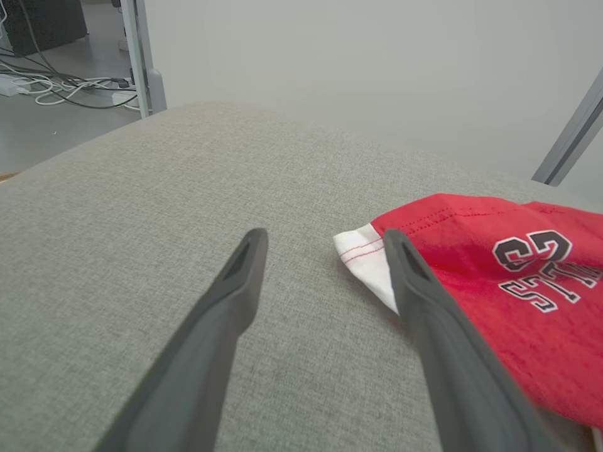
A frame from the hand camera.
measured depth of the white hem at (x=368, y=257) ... 182 mm
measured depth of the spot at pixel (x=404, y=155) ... 350 mm
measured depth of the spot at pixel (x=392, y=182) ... 296 mm
